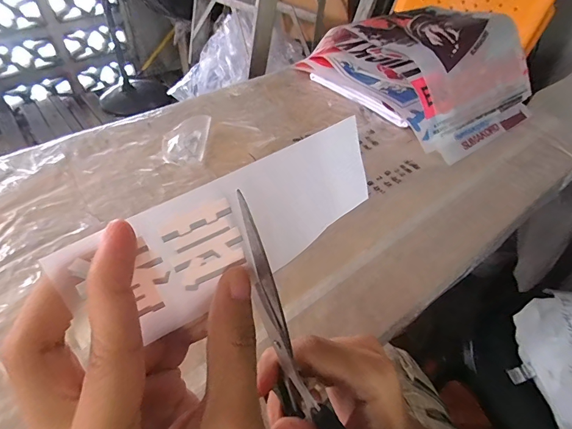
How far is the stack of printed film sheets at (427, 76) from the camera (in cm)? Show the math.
Edge pixels: (294, 67), (528, 67)
True span ≈ 43.2 cm
Apparent span = 528 - 294 = 234 px
Focal length ≈ 370 px
Depth = focal length × true span / apparent span = 370 × 43.2 / 234 = 68.3 cm
